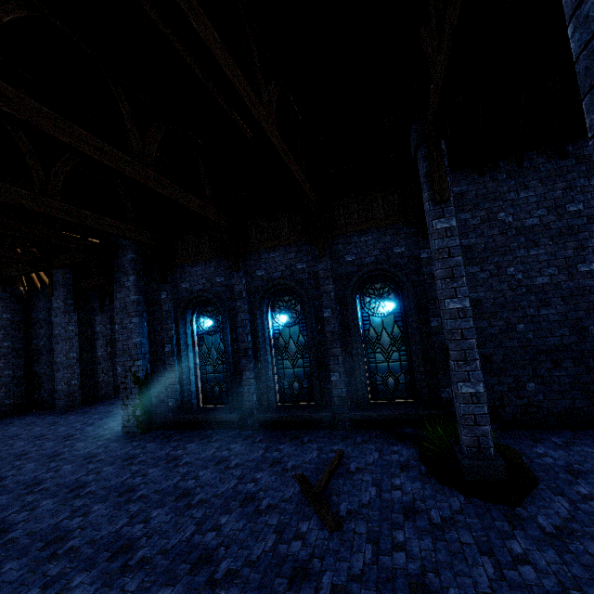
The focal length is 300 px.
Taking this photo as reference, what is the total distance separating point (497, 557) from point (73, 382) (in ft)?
63.9

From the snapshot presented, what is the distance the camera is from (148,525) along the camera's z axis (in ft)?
17.6

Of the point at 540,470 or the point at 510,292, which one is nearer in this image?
the point at 540,470

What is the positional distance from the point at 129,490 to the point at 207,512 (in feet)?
7.95

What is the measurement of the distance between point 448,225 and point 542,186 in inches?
166

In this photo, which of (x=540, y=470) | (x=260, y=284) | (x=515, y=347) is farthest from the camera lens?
(x=260, y=284)

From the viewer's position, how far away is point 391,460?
6.75m

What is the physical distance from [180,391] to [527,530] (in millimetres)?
9830

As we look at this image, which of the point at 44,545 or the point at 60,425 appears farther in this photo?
the point at 60,425

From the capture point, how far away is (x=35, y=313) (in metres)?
17.2

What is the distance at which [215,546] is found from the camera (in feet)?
15.3

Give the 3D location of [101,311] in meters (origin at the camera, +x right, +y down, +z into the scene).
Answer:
(-12.11, 0.89, 18.41)

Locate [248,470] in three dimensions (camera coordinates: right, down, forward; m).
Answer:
(-1.16, 4.11, 7.05)

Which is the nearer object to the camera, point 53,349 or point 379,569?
point 379,569

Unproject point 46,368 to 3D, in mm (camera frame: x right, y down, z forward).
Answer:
(-14133, 4064, 16781)

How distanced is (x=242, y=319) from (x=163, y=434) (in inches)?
192

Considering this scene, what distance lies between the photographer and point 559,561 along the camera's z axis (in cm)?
374

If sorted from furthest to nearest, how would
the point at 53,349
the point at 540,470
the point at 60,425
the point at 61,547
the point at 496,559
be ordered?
1. the point at 53,349
2. the point at 60,425
3. the point at 540,470
4. the point at 61,547
5. the point at 496,559

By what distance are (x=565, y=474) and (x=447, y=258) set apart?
4550 mm

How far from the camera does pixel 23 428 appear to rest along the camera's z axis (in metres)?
13.2

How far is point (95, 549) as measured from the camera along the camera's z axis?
193 inches

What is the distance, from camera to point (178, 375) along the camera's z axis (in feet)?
35.1

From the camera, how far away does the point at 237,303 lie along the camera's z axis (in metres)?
10.1
